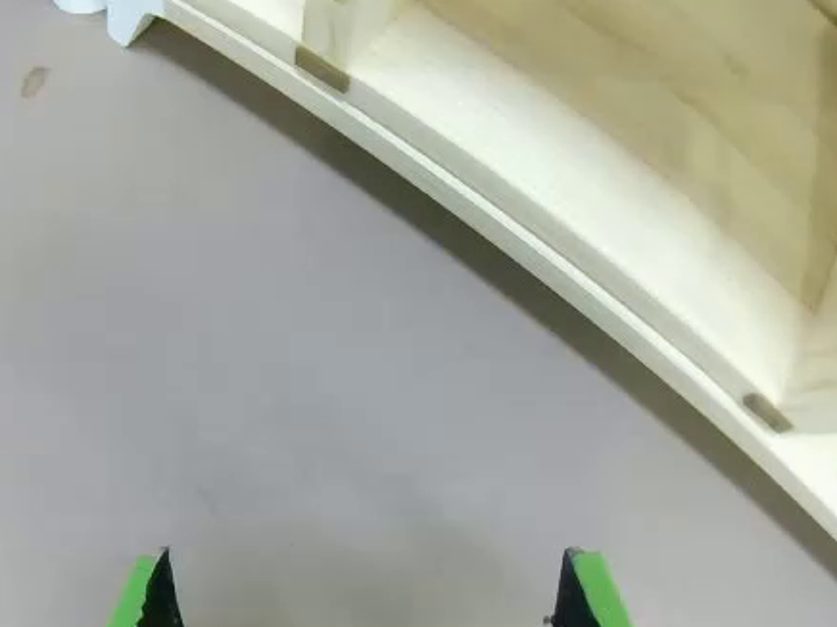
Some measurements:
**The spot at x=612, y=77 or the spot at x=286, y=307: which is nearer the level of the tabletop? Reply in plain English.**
The spot at x=286, y=307 is lower.

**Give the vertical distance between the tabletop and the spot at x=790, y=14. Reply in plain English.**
Its height is 3in.

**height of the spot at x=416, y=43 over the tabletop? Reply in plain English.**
It's 3in up.

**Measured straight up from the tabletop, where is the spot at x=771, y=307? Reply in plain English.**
Its height is 3in.

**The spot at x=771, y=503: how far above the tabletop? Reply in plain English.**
Its height is 0in.

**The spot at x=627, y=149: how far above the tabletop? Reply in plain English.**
It's 3in up.

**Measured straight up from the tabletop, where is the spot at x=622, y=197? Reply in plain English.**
It's 3in up.

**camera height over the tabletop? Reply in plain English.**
The camera is at 10in.

